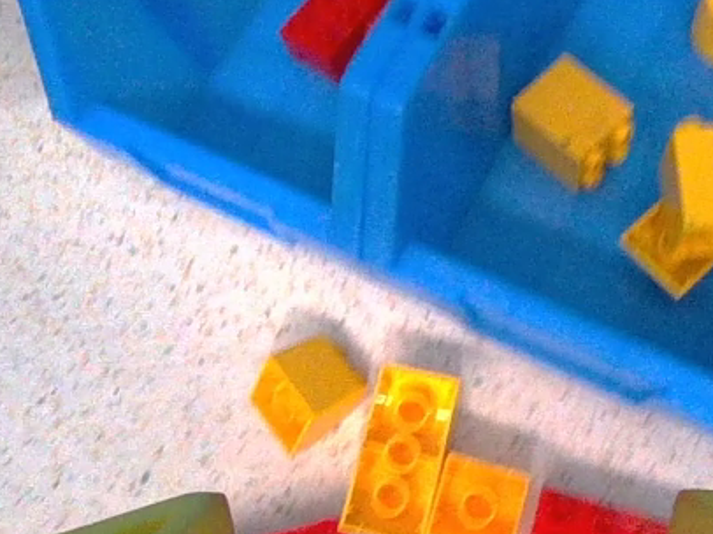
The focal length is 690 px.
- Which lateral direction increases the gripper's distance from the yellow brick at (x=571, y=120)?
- Left
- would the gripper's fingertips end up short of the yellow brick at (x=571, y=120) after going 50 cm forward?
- No
